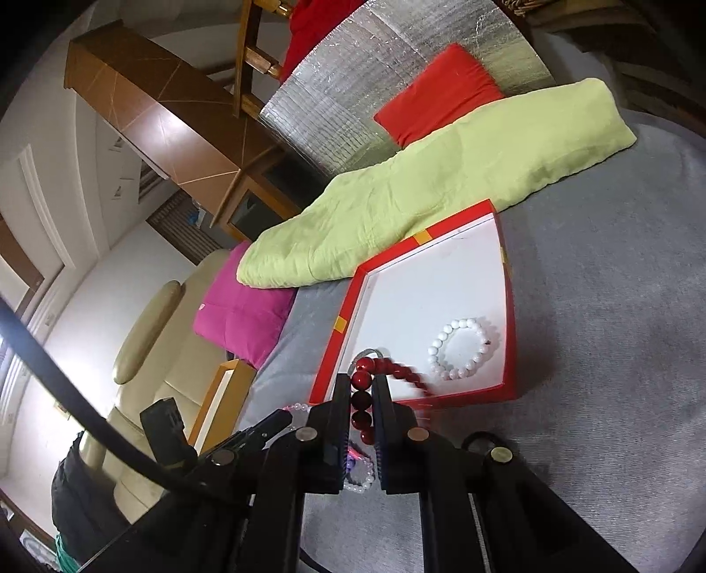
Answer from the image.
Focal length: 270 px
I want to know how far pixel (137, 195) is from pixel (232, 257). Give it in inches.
Roughly 157.1 inches
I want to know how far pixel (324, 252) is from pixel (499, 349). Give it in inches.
Roughly 15.3 inches
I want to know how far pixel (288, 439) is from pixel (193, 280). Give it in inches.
Roughly 49.1 inches
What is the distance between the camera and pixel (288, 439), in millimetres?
Roughly 76 millimetres
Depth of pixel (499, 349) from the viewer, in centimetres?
Roughly 21.5 centimetres
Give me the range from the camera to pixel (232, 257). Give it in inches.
Roughly 33.9 inches
